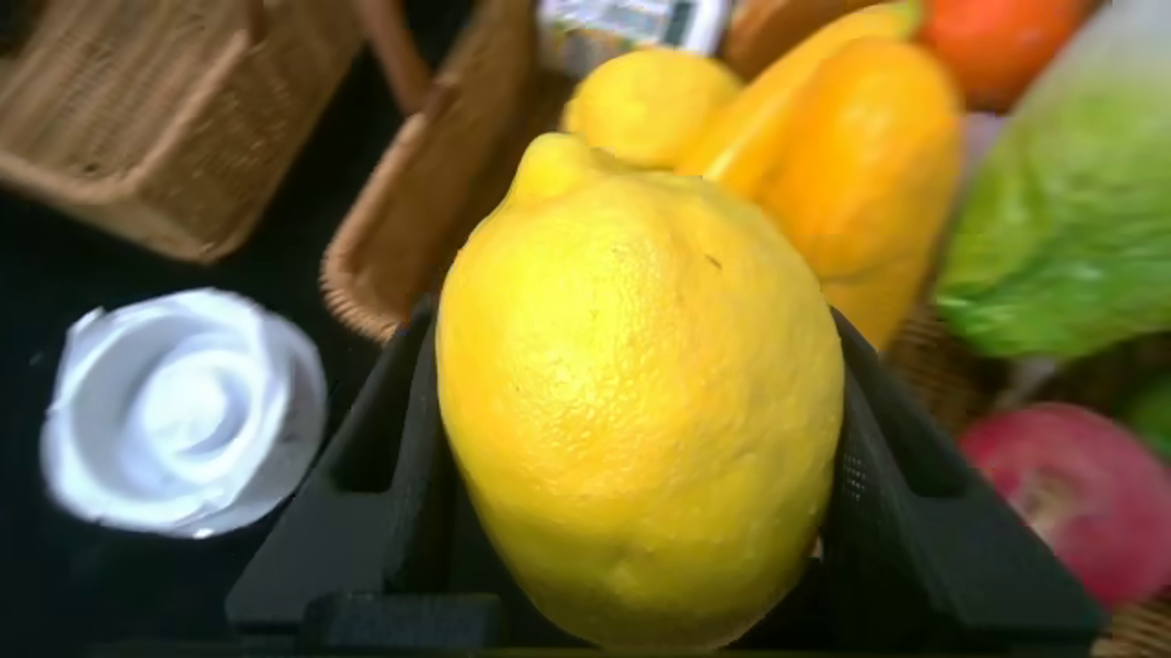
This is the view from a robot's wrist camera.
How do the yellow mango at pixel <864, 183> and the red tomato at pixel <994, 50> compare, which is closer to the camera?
the yellow mango
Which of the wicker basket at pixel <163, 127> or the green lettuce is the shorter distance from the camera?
the green lettuce
